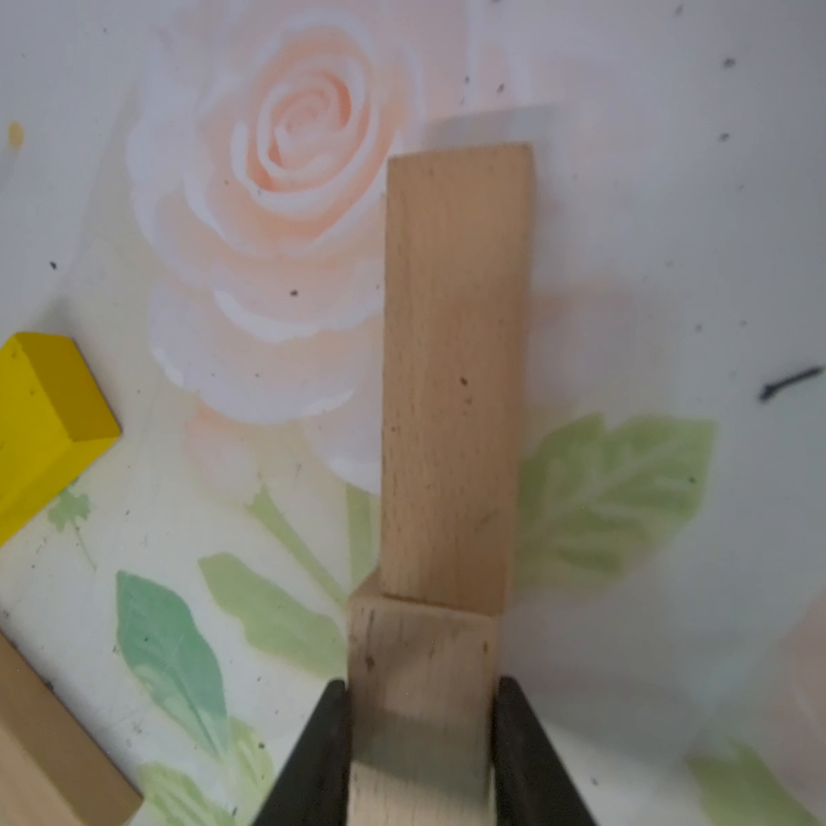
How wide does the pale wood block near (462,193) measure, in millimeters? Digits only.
25
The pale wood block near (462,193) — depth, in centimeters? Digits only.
7.8
